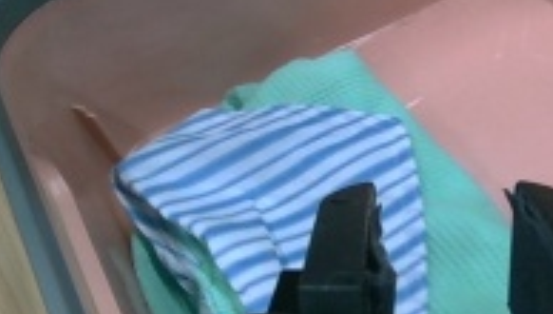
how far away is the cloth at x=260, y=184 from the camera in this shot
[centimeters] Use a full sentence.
In this image, the depth of the cloth at x=260, y=184 is roughly 23.1cm.
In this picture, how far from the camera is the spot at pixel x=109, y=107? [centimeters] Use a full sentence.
The spot at pixel x=109, y=107 has a depth from the camera of 27.1cm.
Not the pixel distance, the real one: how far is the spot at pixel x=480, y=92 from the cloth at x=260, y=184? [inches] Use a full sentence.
The straight-line distance between the spot at pixel x=480, y=92 and the cloth at x=260, y=184 is 4.4in.
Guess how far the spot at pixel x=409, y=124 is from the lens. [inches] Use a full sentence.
Looking through the camera, the spot at pixel x=409, y=124 is about 9.8in away.
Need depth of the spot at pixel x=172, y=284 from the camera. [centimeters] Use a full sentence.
The spot at pixel x=172, y=284 appears at a camera distance of 23.4cm.
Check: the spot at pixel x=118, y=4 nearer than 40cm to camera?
yes
